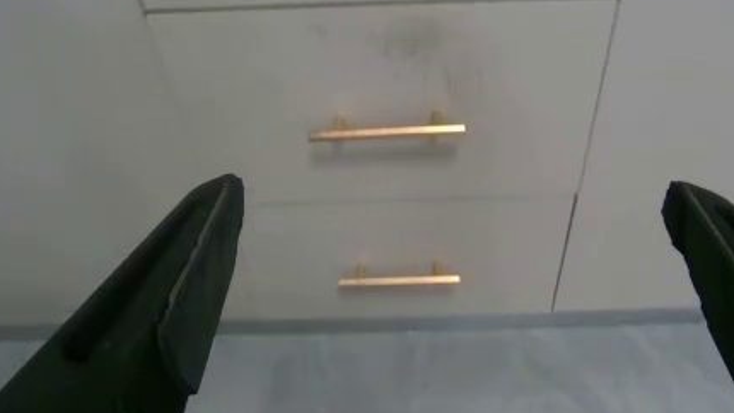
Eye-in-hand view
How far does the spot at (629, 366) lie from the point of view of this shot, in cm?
78.5 cm from the camera.
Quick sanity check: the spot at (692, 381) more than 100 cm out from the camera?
no
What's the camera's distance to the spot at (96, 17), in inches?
Maybe 20.0 in.
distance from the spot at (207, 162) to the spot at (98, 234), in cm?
Around 20.1 cm, point to point.
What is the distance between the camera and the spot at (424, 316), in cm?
Depth: 82.4 cm.
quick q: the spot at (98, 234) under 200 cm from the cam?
yes
